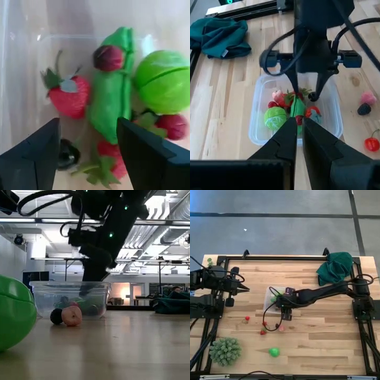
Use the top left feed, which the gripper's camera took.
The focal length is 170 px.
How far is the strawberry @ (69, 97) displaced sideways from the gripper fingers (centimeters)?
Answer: About 1.4 cm to the left, I think.
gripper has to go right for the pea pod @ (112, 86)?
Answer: yes
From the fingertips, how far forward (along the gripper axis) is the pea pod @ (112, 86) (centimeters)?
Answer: About 2.4 cm along the axis.
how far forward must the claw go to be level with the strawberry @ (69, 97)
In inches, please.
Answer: Approx. 0.8 in.
